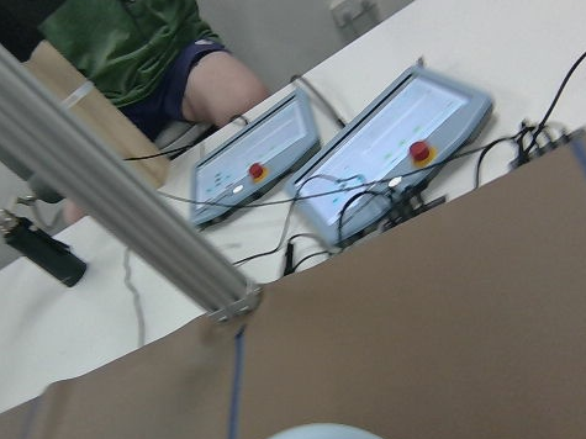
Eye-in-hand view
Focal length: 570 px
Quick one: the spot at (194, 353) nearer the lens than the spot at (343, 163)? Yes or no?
yes

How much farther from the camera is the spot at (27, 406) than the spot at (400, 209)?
14.4 cm

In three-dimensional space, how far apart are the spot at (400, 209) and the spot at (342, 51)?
61.4 cm

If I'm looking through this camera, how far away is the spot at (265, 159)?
106.9 cm

